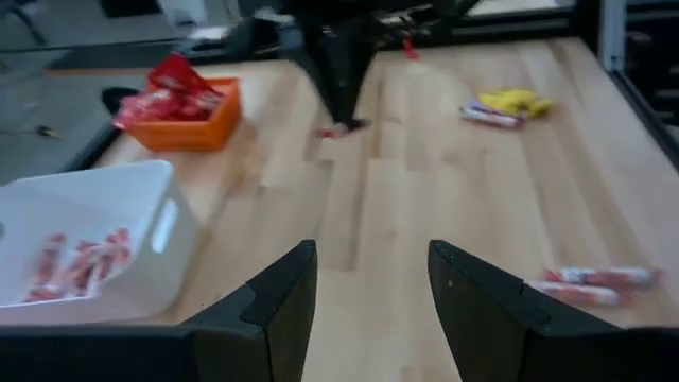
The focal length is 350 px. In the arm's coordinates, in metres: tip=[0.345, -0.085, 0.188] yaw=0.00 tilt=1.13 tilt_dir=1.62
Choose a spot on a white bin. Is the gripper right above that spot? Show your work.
White bin: at (81, 203)
Going straight down, the gripper lands: below the image
Error right in the image ≈ -0.323 m
Error up in the image ≈ 0.199 m
Image right, in the arm's axes = (cos(yaw), sin(yaw)) = (cos(0.00), sin(0.00)) = (1.000, 0.000)
Image up, in the arm's axes = (-sin(yaw), cos(yaw)) = (0.000, 1.000)
Move = error right · image right + error up · image up = -0.323 · (1.000, 0.000) + 0.199 · (0.000, 1.000) = (-0.323, 0.199) m
Target = tip + move = (0.345, -0.085) + (-0.323, 0.199) = (0.022, 0.114) m
Distance to move = √((-0.323)² + 0.199²) = 0.379 m
Lined up (within 0.02 m)? 0.379 ≥ 0.02, so no
